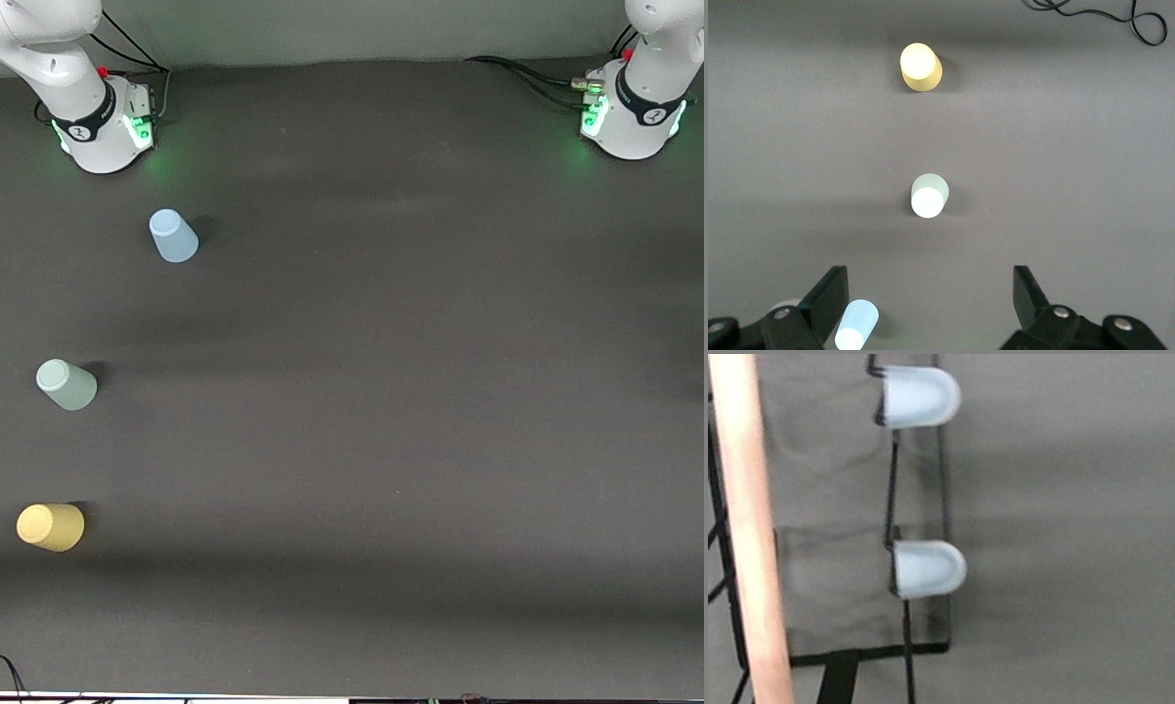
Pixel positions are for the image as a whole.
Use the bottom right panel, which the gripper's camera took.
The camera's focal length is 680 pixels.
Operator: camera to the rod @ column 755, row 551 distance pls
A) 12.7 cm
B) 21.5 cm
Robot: B
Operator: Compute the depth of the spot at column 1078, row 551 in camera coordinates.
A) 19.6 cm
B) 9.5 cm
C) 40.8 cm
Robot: C
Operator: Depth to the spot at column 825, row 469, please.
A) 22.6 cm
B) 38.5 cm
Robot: B
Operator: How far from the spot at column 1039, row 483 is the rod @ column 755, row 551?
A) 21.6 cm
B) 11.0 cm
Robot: A
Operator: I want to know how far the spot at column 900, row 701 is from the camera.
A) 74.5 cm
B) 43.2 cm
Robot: B
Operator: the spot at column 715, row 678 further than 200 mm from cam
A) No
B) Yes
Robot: B
